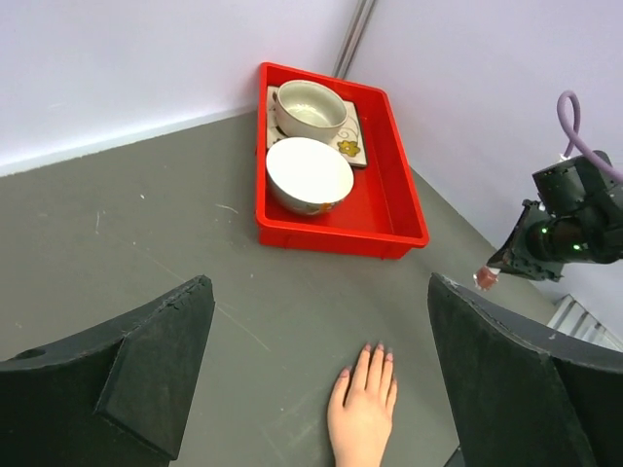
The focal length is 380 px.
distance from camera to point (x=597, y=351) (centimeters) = 7.8
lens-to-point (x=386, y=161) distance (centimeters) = 80.0
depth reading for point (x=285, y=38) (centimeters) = 78.5
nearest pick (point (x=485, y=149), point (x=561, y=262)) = point (x=561, y=262)
